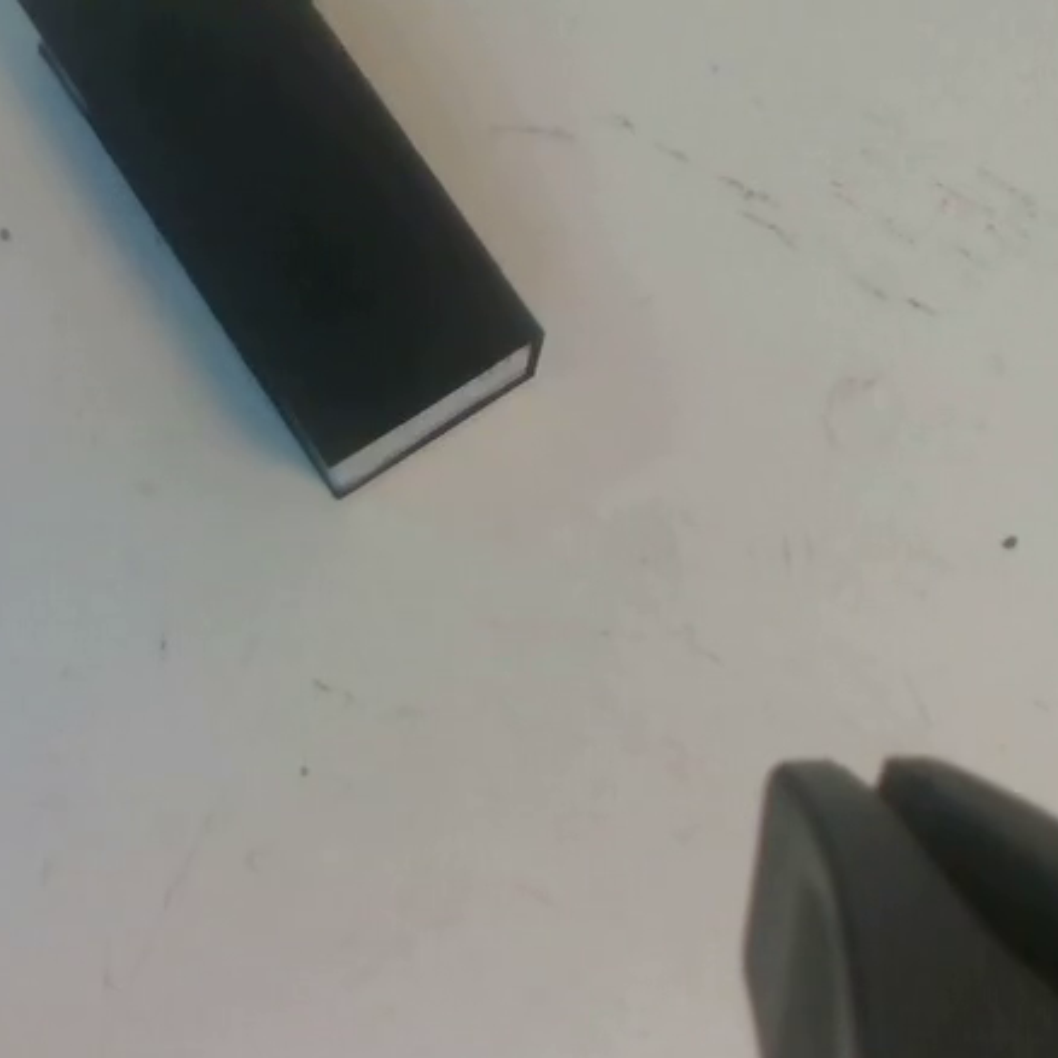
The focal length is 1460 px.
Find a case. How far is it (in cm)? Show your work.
Position in the image: (283, 204)
Endpoints: (175, 255), (390, 112)
Apparent span = sqrt((390 - 175)**2 + (255 - 112)**2) = 258 px
True span ~ 7.0 cm
Depth = focal length * true span / apparent span = 1460 * 7.0 / 258 = 39.6 cm
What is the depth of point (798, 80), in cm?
42.6
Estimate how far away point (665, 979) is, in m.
0.397
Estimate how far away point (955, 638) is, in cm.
40.0
